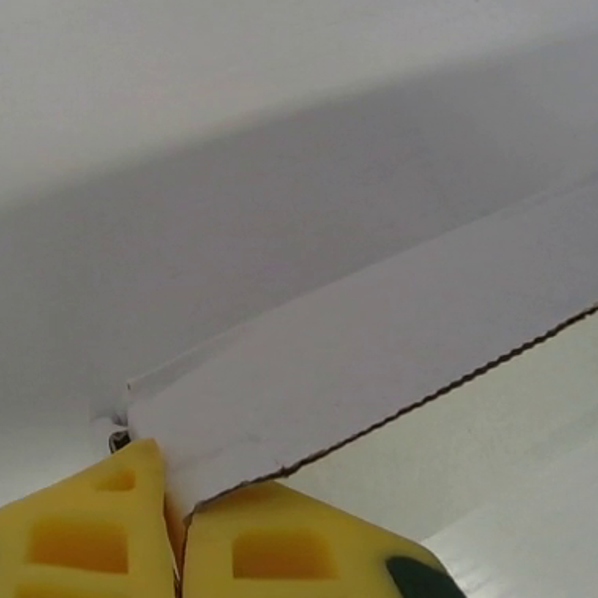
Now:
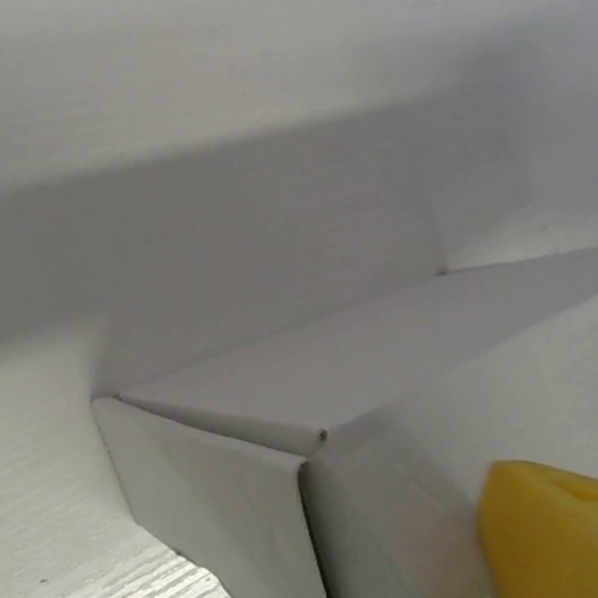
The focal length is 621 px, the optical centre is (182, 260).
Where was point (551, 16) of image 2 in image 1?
out of view
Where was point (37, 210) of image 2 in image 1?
[75, 249]
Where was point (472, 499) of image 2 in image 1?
moved
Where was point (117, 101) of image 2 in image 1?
[145, 148]
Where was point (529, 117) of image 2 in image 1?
out of view
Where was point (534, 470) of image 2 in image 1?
on the gripper
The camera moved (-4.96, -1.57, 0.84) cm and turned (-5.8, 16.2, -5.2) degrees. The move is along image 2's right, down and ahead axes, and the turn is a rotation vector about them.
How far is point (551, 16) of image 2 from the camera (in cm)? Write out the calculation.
In image 1: out of view, so can't triangulate
Depth ≈ 31.0 cm
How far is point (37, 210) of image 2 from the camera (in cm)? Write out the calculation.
In image 1: (75, 249)
Lens distortion: small
Corrected for the turn = (75, 249) rotated by (5.8, -16.2, 5.2) degrees = (-118, 162)
Shift in x = -118 - 37 = -155 px
Pixels from centre = -118 - 182 = -300 px
Depth = (focal length × move right - pixels from centre × move ahead) / shift = (621 × (-4.96) - (-300) × 0.84) / (-155) = (-3080.16 - (-252)) / (-155) = -2828.16 / (-155) = 18.2 cm
